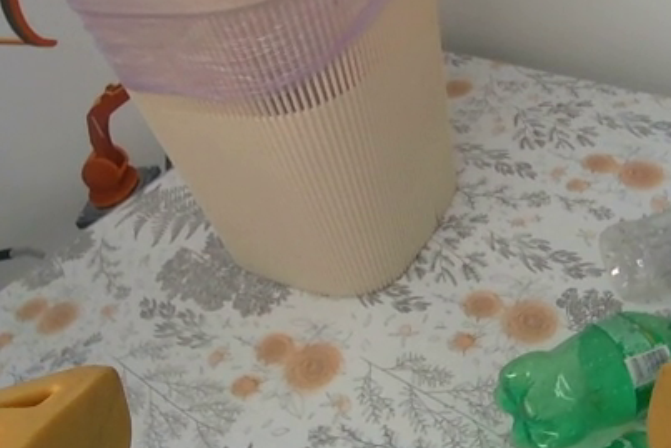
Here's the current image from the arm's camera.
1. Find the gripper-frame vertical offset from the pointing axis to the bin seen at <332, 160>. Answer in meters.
down 0.137 meters
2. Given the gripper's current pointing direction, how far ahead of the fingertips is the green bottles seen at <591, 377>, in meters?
about 0.225 meters
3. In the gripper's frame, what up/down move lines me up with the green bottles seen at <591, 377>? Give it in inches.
down 8.6 inches
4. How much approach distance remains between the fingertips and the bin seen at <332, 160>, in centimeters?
about 35.2 centimeters
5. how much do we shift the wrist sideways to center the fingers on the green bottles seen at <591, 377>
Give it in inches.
right 4.9 inches
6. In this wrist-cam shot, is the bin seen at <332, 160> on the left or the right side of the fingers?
left
